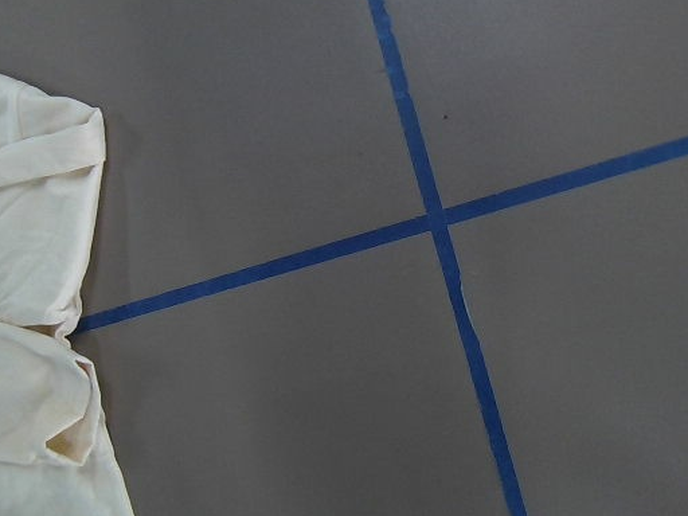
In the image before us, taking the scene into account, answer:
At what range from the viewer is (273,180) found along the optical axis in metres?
0.392

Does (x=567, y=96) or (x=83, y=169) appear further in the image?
(x=83, y=169)

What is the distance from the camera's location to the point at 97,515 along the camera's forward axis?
40.5cm

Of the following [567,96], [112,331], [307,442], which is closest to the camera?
[567,96]

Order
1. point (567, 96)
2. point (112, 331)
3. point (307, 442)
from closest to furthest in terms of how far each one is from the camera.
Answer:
point (567, 96) → point (307, 442) → point (112, 331)

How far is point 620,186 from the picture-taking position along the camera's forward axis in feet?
1.163

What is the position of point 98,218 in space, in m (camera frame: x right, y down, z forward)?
(-0.163, -0.026, 0.412)

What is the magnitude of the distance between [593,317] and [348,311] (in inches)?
5.58

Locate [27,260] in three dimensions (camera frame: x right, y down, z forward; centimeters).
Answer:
(-21.0, 0.1, 40.9)

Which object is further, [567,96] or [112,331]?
[112,331]

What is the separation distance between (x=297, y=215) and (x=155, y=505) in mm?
213

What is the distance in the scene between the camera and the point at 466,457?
367mm

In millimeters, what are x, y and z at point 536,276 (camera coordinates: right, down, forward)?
(112, 11, 362)

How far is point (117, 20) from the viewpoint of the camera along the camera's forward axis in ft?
1.355

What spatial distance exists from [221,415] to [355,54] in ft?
0.793

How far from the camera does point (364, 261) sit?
0.380 metres

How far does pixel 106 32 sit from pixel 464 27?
0.760ft

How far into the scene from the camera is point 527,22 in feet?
1.200

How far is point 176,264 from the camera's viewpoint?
402 millimetres

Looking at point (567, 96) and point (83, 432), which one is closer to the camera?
point (567, 96)

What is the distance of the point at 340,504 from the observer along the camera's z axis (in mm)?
380

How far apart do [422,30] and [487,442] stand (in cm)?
24.8

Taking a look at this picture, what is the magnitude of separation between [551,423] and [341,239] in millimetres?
164
